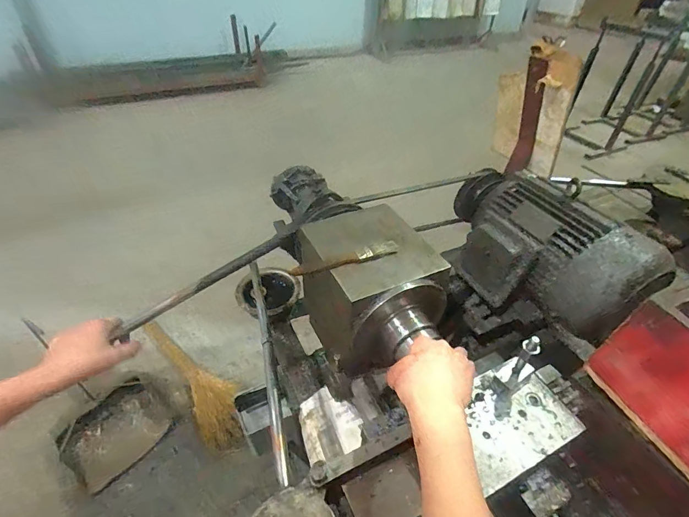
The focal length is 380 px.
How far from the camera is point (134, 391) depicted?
1437 millimetres

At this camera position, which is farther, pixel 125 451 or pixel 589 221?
pixel 125 451

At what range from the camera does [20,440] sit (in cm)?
125.5

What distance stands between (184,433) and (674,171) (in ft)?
5.814

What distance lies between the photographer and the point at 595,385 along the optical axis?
52.6cm

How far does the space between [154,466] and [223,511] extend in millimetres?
301

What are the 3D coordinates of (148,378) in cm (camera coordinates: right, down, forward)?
(-77.6, 47.3, 148.9)

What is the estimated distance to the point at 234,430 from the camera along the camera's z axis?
132.5cm

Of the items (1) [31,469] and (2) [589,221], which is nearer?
(2) [589,221]

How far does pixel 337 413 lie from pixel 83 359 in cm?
38.1

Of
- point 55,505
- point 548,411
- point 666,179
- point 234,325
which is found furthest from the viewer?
point 234,325

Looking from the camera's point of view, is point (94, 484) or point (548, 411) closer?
point (548, 411)

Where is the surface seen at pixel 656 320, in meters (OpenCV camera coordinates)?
(0.360, 0.072, 0.435)

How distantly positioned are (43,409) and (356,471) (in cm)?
140.1

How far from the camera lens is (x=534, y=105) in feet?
2.827

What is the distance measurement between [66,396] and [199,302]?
0.556 meters

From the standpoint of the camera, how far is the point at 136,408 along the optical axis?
1405 mm

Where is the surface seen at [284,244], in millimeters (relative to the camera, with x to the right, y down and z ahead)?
(-107, -25, 671)

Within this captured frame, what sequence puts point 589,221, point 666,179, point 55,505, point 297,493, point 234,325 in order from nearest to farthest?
1. point 297,493
2. point 589,221
3. point 666,179
4. point 55,505
5. point 234,325

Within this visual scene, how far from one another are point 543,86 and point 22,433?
1846mm

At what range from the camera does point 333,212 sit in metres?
0.630

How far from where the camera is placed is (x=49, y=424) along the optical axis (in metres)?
1.301

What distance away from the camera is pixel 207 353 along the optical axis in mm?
1612
